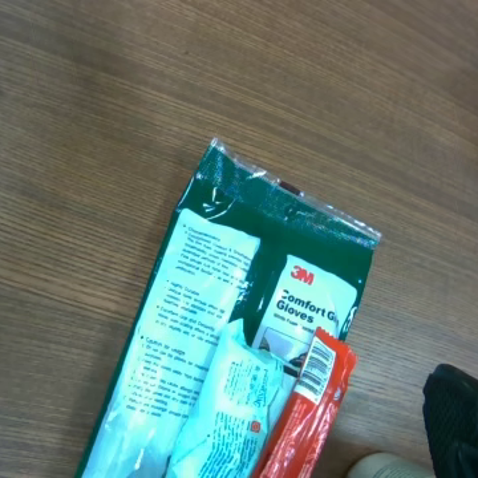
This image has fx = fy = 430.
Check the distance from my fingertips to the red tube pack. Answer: approx 0.146 m
